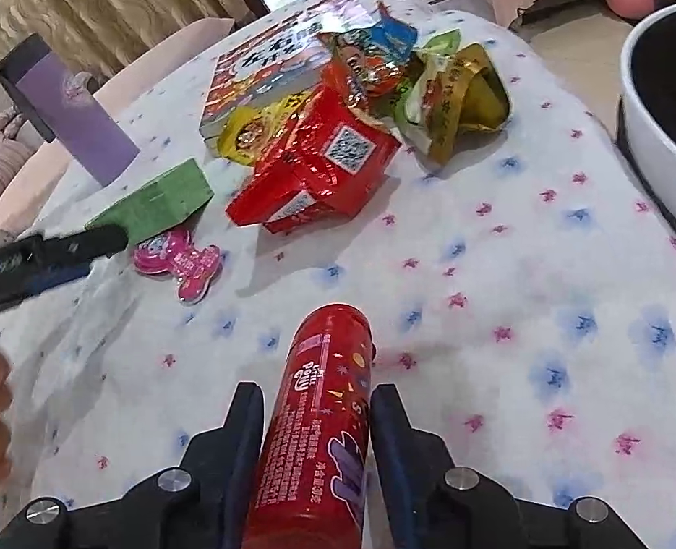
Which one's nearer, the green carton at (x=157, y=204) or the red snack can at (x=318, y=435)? the red snack can
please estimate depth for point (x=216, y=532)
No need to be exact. 0.07 m
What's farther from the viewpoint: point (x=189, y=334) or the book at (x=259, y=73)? the book at (x=259, y=73)
